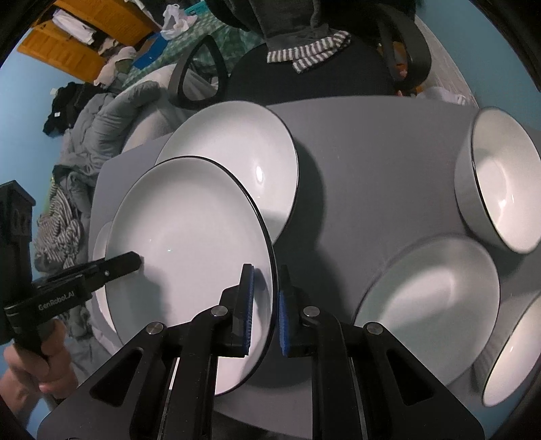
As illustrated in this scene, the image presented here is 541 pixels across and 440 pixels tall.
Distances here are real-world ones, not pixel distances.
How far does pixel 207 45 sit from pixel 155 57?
1.02 m

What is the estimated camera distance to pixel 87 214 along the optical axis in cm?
85.0

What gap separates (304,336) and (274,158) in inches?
5.60

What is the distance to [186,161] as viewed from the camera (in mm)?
126

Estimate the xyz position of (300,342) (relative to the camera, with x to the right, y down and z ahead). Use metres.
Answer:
(0.013, 0.043, 0.063)

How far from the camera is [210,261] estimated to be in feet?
0.44

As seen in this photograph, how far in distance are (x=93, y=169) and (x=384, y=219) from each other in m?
1.15

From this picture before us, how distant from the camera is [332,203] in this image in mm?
172

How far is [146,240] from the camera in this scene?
6.18 inches

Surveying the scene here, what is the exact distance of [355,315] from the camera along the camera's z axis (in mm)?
151

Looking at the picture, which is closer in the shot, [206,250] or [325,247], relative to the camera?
[206,250]

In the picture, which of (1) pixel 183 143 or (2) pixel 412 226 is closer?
(2) pixel 412 226

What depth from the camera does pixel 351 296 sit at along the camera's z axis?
15.5 cm

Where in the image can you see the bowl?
(507, 355)

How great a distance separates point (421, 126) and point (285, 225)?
0.17 meters

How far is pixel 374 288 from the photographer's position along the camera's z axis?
0.15 m

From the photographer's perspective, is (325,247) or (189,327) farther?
(325,247)

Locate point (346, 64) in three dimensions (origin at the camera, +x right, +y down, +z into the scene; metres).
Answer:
(0.219, -0.403, 0.398)
